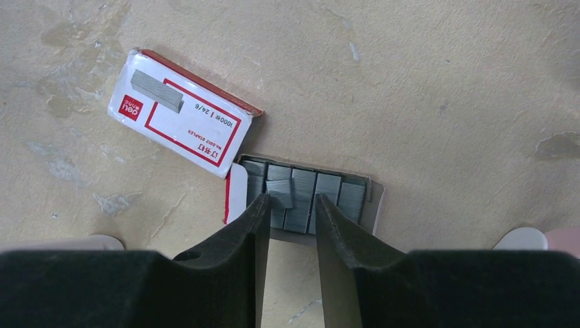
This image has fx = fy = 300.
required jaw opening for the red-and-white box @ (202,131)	1.5 in.
